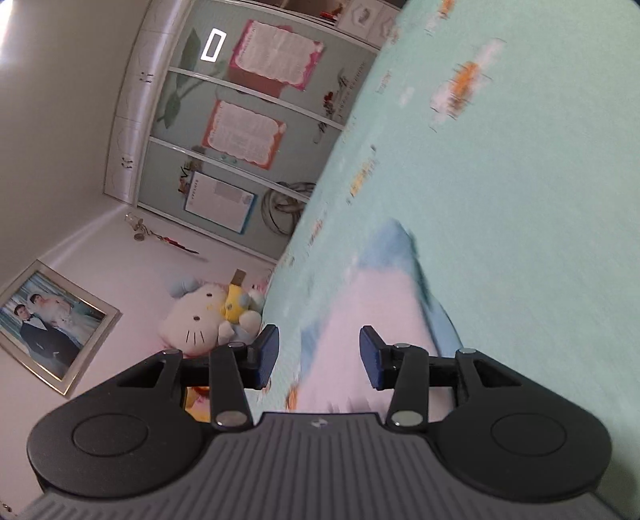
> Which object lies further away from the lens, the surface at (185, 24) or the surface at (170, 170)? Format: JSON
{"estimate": "surface at (170, 170)"}
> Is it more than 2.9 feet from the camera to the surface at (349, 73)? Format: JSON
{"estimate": true}
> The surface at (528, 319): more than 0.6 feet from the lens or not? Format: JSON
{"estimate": false}
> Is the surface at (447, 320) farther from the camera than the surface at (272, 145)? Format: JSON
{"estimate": false}
